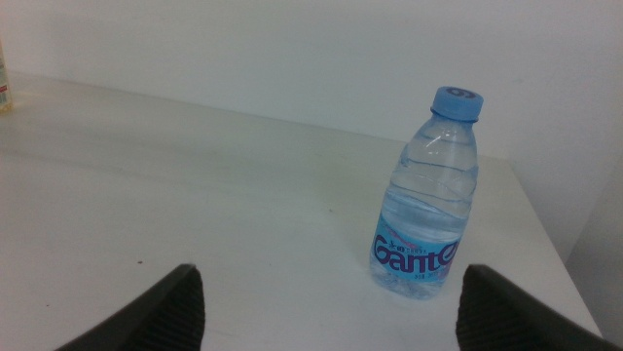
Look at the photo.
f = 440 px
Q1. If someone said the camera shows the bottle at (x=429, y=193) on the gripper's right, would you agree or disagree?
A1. Agree

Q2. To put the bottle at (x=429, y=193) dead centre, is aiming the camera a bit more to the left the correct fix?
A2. No

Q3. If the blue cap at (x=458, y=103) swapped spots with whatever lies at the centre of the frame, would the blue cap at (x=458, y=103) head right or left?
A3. Left

